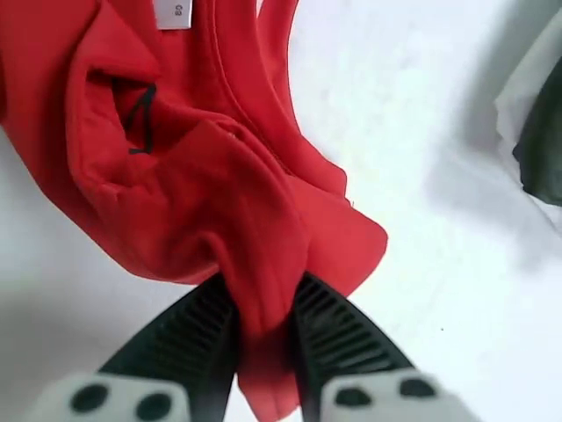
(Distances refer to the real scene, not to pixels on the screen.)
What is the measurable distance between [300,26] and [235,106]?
0.184ft

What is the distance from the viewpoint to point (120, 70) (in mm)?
155

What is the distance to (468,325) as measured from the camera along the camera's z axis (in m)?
0.211

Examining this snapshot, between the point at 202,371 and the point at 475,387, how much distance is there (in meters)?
0.184

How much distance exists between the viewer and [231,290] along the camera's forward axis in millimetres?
113

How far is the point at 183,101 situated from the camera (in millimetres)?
168

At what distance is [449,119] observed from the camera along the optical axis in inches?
8.02

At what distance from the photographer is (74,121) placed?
0.144m

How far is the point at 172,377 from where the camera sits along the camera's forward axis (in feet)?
0.267

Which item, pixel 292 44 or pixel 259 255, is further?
pixel 292 44

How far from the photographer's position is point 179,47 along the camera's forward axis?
0.166 metres

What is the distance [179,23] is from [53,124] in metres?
0.064

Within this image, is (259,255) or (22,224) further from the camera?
(22,224)

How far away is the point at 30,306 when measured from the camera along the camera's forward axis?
17.6cm

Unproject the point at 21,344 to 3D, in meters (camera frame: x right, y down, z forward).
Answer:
(-0.120, 0.059, 0.176)

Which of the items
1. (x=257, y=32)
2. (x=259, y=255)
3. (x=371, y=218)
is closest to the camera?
(x=259, y=255)

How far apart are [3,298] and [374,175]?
0.179m

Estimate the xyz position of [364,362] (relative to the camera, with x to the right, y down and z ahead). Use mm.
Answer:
(16, 33, 86)

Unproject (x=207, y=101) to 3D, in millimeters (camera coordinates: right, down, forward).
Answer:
(-35, -47, 169)

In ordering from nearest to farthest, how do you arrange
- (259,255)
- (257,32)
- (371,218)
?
(259,255) → (257,32) → (371,218)

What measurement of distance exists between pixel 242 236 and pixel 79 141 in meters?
0.075

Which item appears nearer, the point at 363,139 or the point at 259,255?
the point at 259,255

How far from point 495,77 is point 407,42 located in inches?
2.02
